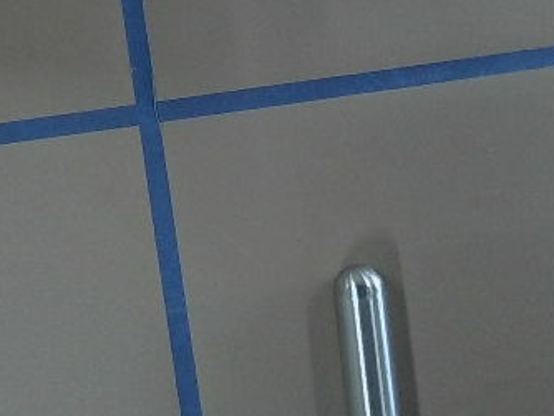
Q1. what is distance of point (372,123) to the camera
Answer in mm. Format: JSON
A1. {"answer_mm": 364}

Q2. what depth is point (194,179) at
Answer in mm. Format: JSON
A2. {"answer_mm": 358}

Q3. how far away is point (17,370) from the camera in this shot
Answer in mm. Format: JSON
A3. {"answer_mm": 359}

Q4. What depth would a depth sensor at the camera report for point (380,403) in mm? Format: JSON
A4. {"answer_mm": 368}

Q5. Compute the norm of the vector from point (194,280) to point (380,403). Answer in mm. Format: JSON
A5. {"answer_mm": 103}

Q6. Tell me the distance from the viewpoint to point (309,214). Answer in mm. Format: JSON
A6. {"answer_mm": 366}

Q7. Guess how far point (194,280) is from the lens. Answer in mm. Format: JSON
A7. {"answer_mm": 363}

